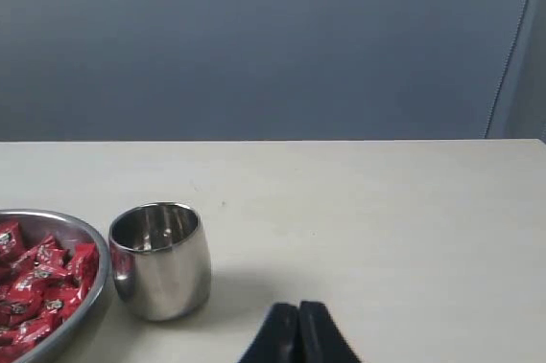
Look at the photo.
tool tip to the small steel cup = 23cm
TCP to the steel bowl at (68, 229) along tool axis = 30cm
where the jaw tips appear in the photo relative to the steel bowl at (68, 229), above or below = below
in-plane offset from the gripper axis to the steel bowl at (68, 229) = 21cm to the left and 10cm down
